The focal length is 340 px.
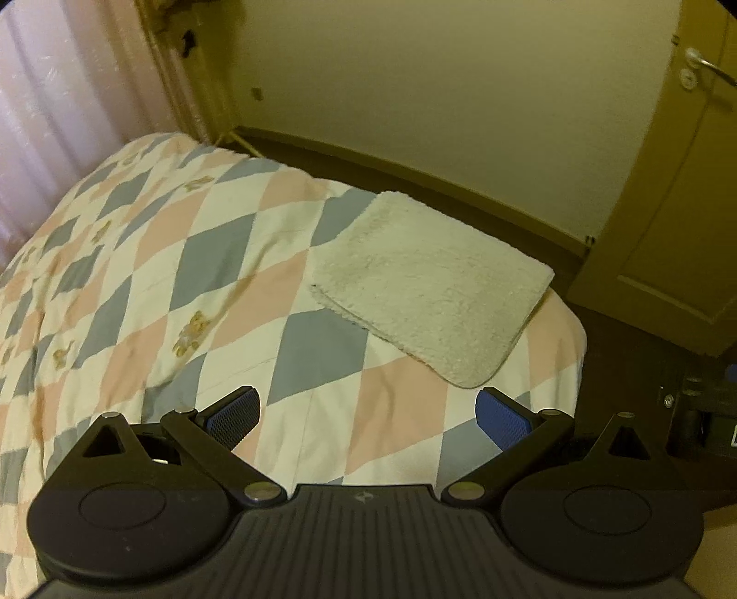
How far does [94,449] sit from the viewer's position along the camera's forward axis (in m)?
0.07

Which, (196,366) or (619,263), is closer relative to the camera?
(196,366)

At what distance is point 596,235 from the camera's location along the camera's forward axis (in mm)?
1186

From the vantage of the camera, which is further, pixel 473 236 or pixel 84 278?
pixel 84 278

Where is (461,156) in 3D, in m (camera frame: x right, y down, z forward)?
(0.414, -0.661, 1.338)

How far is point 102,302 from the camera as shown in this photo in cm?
57.4

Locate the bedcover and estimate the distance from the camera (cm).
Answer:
[222, 257], 57.1 cm

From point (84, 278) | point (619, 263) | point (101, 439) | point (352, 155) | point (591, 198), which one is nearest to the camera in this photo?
point (101, 439)

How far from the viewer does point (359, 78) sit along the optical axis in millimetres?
1294

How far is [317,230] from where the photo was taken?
0.62 meters

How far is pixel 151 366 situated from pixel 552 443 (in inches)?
23.17

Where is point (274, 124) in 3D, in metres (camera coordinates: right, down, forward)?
(-0.553, -1.130, 1.826)

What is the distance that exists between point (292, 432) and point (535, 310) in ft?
1.29

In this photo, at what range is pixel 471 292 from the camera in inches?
17.56

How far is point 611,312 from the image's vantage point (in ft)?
3.56

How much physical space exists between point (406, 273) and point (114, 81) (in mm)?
1859

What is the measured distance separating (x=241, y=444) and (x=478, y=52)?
1.34 metres

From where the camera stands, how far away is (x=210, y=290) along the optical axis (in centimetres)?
54.9
